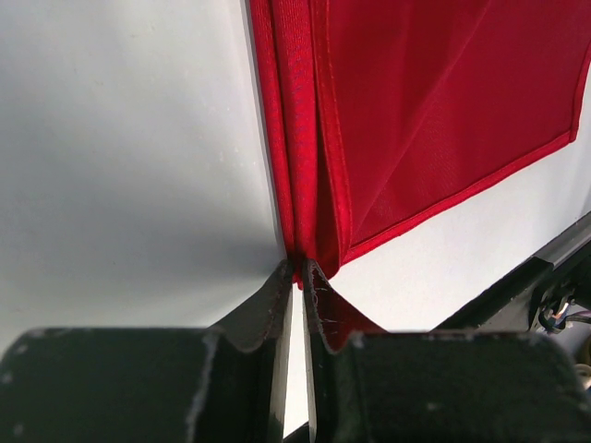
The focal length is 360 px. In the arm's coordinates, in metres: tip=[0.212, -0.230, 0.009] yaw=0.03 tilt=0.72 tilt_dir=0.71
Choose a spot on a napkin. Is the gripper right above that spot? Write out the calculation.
Napkin: pixel (434, 101)
Spot straight below the gripper: (287, 261)
Offset right in the image ≈ 0.077 m
Offset up in the image ≈ 0.060 m
Image right, in the arm's axes = (cos(yaw), sin(yaw)) = (cos(0.03), sin(0.03)) = (1.000, 0.030)
Image up, in the arm's axes = (-sin(yaw), cos(yaw)) = (-0.030, 1.000)
Move = offset right × image right + offset up × image up = 0.077 × (1.000, 0.030) + 0.060 × (-0.030, 1.000) = (0.075, 0.062) m
Goal = tip + move = (0.212, -0.230) + (0.075, 0.062) = (0.287, -0.168) m
Distance to move = √(0.075² + 0.062²) = 0.097 m
Lined up (within 0.02 m)? 0.097 ≥ 0.02, so no
